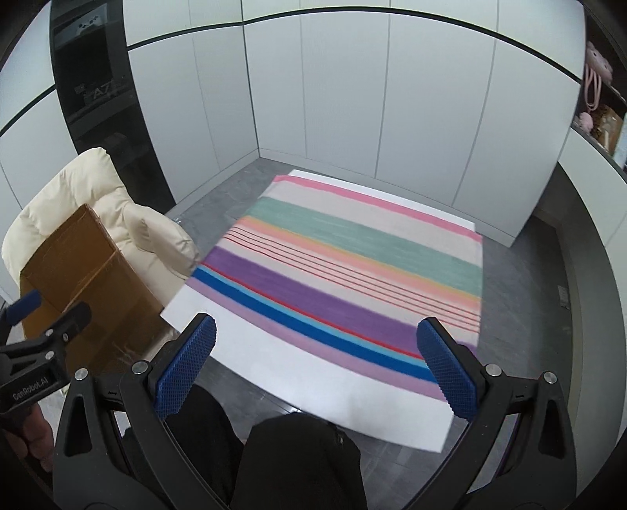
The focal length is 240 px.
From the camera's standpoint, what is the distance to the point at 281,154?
159.8 centimetres

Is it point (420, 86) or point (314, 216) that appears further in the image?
point (420, 86)

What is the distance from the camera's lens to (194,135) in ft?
3.779

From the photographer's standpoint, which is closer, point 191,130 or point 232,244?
point 232,244

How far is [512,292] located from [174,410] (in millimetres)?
1330

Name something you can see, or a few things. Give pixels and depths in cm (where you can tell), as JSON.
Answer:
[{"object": "grey floor", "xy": [549, 275]}, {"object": "striped cloth", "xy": [345, 275], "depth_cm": 45.3}]

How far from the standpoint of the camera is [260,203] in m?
0.602

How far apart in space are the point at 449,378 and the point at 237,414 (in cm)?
82.0

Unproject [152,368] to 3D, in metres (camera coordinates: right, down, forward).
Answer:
(-0.057, 0.043, 0.063)

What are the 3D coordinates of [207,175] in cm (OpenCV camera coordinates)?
(-67.8, -45.0, 137.8)

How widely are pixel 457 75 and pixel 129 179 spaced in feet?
5.274

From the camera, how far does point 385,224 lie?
54.4 cm

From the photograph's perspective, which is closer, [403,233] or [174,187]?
[403,233]

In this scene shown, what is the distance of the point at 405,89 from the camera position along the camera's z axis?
887mm

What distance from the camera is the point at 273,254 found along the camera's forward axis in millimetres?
491

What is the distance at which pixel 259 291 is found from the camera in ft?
1.418

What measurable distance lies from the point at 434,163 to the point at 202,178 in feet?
4.387

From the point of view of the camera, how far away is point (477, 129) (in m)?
0.814
